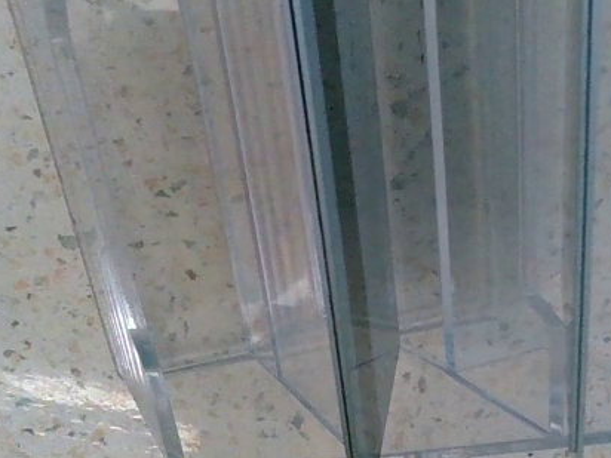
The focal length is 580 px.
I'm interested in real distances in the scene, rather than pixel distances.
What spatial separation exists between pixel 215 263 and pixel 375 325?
0.043 metres

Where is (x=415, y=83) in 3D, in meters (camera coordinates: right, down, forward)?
(0.025, -0.033, 0.132)

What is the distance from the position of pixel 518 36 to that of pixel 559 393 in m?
0.098

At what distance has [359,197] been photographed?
0.137 m

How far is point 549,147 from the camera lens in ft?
0.455

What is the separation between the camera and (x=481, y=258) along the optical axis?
144mm

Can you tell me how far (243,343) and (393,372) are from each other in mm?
40

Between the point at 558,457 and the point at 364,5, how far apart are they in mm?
140

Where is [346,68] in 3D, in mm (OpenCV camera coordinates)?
(9, -35, 129)

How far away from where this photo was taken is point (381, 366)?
15.0 centimetres

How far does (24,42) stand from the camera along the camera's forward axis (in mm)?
122

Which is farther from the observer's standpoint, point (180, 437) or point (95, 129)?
point (180, 437)

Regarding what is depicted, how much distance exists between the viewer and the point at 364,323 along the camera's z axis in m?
0.146

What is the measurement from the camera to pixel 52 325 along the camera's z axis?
5.45 inches

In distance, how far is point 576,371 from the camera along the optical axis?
158 mm
